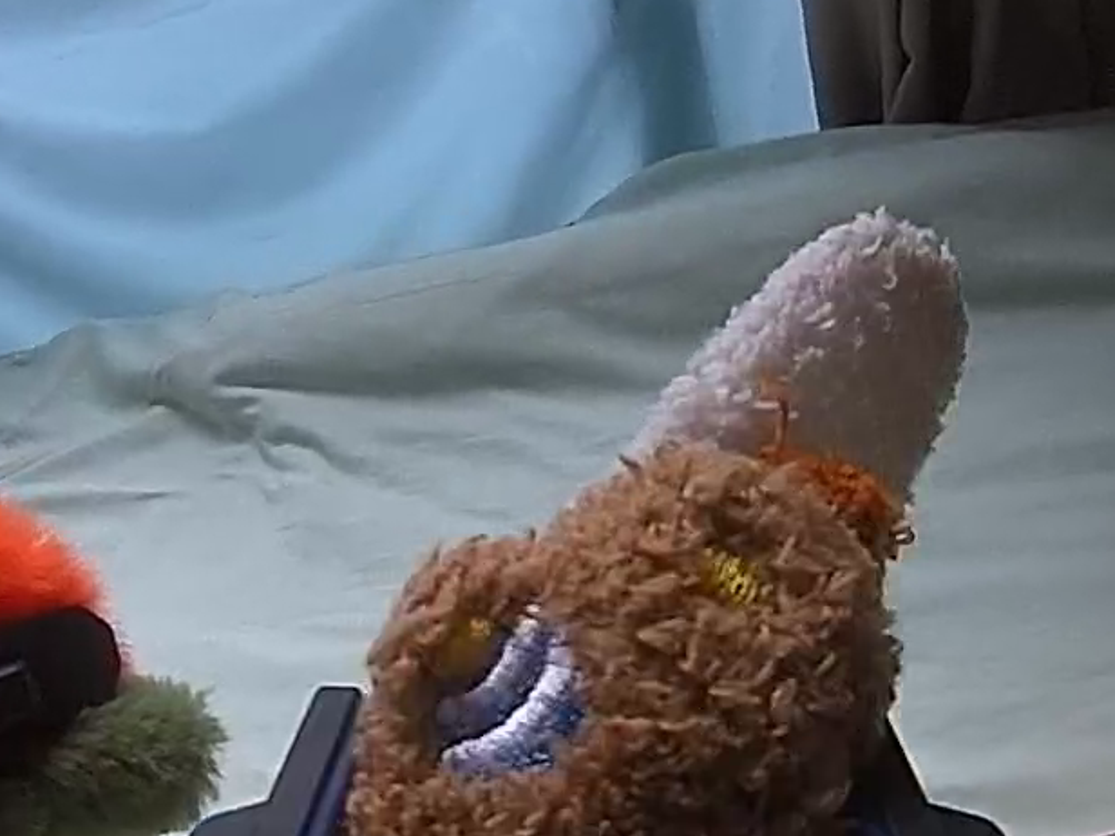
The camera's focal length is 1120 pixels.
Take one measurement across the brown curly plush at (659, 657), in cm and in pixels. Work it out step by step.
Real size ≈ 4.9 cm
Edge pixels: (395, 605), (890, 704)
Size in the image = √((890 − 395)² + (704 − 605)²) = 505 px
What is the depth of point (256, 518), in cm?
55.0
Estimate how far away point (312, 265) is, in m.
0.931
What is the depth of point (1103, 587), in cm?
39.7
